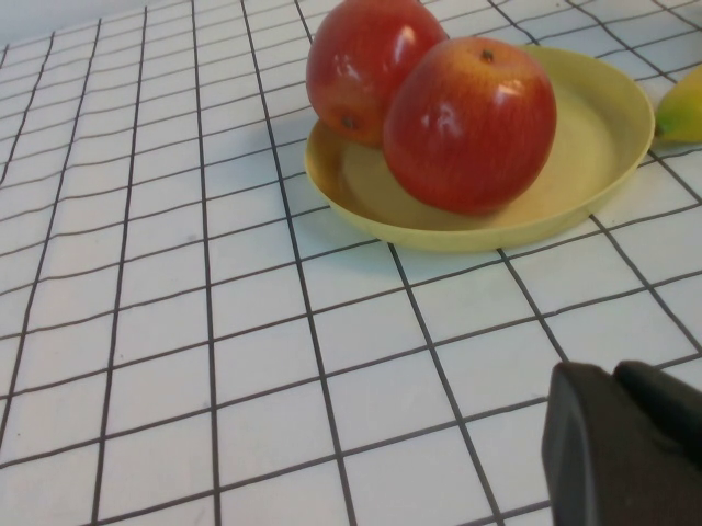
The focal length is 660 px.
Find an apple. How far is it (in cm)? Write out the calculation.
Pixel: (468, 132)
Opposite edges: (437, 207), (507, 44)
Size in the image = √((507 − 437)² + (207 − 44)²) = 177 px
True size ≈ 7.9 cm
Distance = focal length × true size ÷ size in the image = 660 × 7.9 ÷ 177 = 29.5 cm
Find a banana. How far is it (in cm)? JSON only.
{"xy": [678, 114], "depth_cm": 34.2}
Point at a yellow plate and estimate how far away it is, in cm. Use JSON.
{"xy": [606, 112], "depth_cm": 36.7}
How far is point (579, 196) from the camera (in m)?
0.331
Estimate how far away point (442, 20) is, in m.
0.515
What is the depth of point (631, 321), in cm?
27.4
